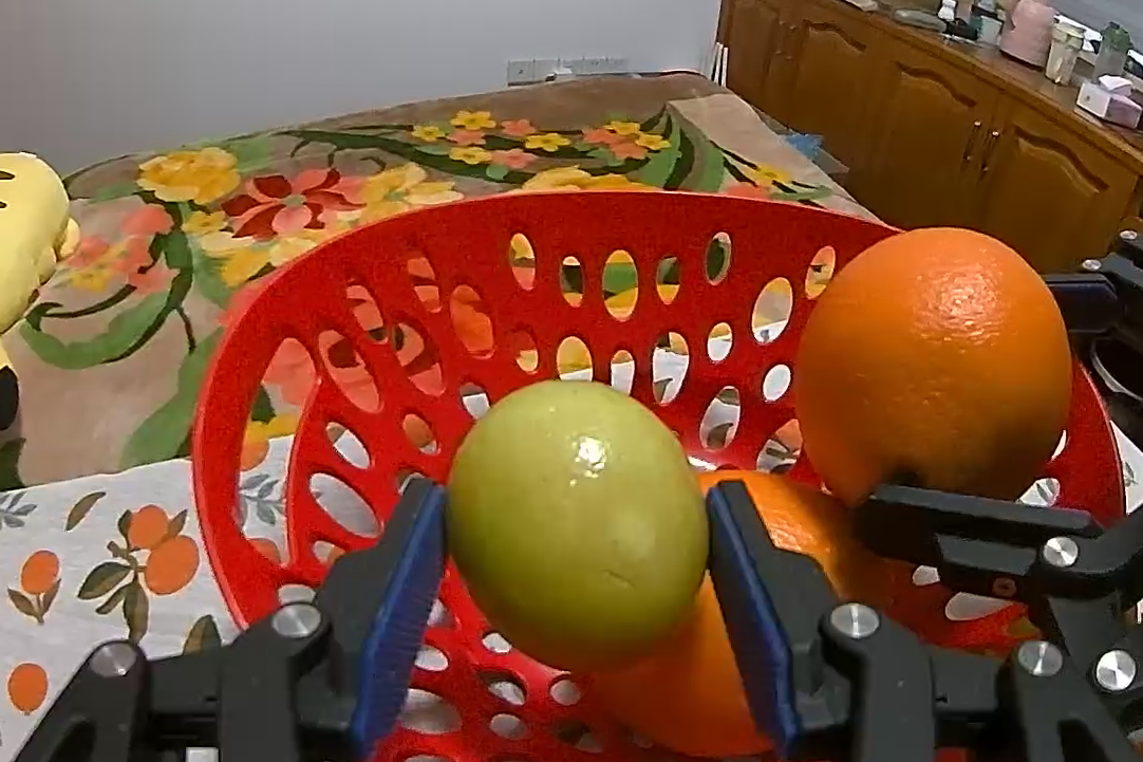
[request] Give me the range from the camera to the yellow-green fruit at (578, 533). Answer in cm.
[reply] 9.9
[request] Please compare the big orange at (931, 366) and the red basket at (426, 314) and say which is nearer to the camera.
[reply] big orange
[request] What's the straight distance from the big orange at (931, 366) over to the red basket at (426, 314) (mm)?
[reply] 160
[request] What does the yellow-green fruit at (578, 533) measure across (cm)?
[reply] 5.0
